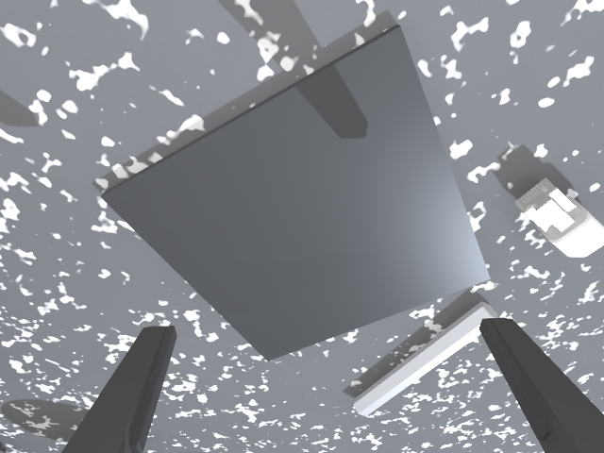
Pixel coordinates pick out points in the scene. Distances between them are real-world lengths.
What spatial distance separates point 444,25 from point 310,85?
0.122 ft

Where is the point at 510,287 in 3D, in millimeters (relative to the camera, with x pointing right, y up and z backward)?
(84, -24, -158)

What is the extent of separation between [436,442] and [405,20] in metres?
0.23

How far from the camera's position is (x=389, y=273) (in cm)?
14.6

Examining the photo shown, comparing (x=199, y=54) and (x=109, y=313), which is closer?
(x=199, y=54)

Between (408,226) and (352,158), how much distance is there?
3.3 centimetres

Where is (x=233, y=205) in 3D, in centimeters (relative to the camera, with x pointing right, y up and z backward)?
(-2.2, 0.7, -12.6)

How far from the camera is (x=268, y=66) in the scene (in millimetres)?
105

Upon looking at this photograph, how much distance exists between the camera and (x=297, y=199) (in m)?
0.13

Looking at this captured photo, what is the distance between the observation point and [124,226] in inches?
5.28

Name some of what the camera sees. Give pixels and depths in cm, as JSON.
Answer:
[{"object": "tile", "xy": [313, 205], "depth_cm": 12.7}, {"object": "plug", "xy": [562, 220], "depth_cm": 12.3}]

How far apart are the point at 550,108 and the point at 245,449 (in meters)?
0.23

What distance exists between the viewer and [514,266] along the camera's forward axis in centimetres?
15.1

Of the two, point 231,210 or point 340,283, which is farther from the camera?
point 340,283

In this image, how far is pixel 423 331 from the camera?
0.17 meters

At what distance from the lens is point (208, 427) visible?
215mm

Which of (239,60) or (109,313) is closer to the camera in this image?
(239,60)

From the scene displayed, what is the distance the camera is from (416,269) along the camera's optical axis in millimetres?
146
